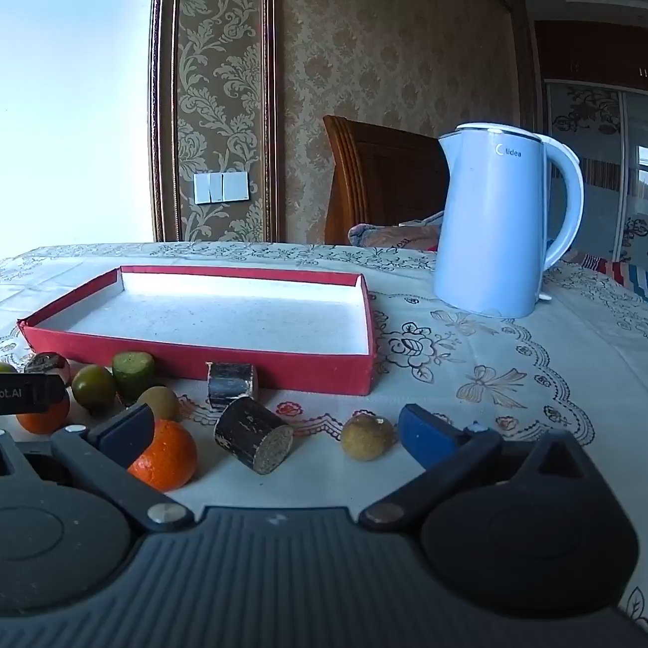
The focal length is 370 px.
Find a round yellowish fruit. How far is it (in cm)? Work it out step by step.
Position in the image: (368, 436)
Edge pixels: (348, 455), (384, 419)
Apparent span = √((384 - 348)² + (455 - 419)²) = 51 px
Physical span ≈ 2.9 cm
Depth = focal length · physical span / apparent span = 370 · 2.9 / 51 = 21.0 cm
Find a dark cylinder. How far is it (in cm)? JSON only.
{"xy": [255, 435], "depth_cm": 18.8}
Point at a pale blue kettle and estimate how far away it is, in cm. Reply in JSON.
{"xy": [494, 225], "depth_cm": 37.3}
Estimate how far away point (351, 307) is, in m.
0.406
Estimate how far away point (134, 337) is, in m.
0.351
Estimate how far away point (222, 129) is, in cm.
100.7
